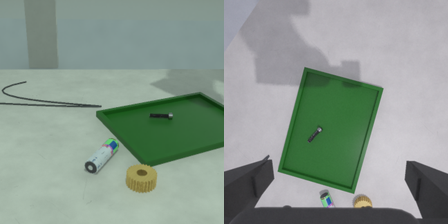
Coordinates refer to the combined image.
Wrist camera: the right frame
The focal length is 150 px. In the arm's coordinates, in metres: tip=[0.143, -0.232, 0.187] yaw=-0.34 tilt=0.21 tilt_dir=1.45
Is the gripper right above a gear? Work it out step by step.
Gear: at (362, 202)
Spot straight below the gripper: (352, 130)
Error right in the image ≈ 0.025 m
Error up in the image ≈ -0.154 m
Image right, in the arm's axes = (cos(yaw), sin(yaw)) = (cos(-0.34), sin(-0.34)) = (0.943, -0.333)
Image up, in the arm's axes = (-sin(yaw), cos(yaw)) = (0.333, 0.943)
Move = error right × image right + error up × image up = 0.025 × (0.943, -0.333) + (-0.154) × (0.333, 0.943) = (-0.028, -0.154) m
New position = tip + move = (0.143, -0.232) + (-0.028, -0.154) = (0.115, -0.386) m
Distance to move = √((-0.028)² + (-0.154)²) = 0.157 m
Lined up (within 0.02 m)? 0.157 ≥ 0.02, so no
